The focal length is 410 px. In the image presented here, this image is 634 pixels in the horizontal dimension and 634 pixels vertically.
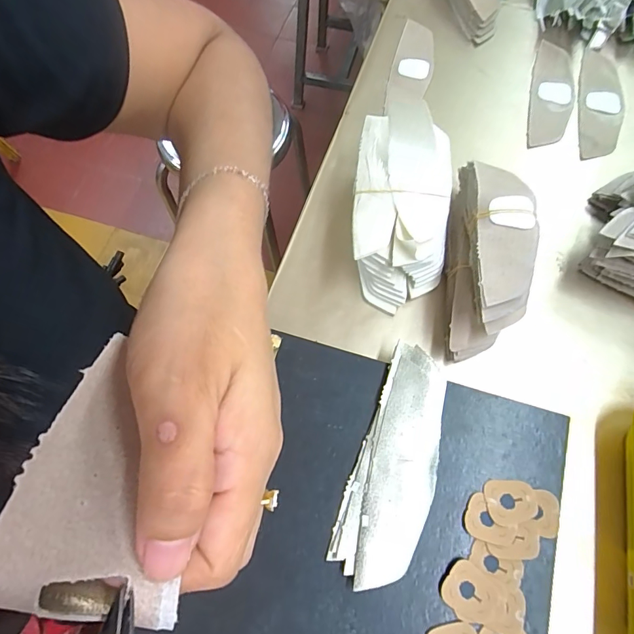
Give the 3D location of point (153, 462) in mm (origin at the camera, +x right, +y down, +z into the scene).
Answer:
(-45, 40, 112)

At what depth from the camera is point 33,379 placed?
0.183 m

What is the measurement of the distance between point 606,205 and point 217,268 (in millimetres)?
470

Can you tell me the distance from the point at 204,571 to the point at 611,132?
60.2cm

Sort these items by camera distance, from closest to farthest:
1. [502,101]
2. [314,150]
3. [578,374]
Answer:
1. [578,374]
2. [502,101]
3. [314,150]

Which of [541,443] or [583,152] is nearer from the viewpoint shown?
[541,443]

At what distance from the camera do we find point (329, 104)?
4.616 ft

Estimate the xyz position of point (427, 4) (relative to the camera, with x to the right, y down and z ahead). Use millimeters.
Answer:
(160, -454, 590)

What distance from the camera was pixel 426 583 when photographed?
315mm

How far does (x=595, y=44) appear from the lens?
1.755ft

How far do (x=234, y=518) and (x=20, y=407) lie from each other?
122 mm

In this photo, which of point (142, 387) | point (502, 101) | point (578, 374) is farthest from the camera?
point (502, 101)

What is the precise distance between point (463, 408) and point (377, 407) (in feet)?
0.252

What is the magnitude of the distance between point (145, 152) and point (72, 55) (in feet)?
4.210

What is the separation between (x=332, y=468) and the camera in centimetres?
34.8

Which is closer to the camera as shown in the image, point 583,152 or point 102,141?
point 583,152

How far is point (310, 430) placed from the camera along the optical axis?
36.1 cm

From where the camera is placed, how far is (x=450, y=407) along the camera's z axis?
363 millimetres

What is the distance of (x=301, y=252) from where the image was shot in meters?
0.457

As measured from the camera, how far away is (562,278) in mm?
428

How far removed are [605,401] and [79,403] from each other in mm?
427

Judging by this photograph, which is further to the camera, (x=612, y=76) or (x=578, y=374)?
(x=612, y=76)

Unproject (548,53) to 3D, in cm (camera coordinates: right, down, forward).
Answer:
(30.7, -35.0, 53.8)
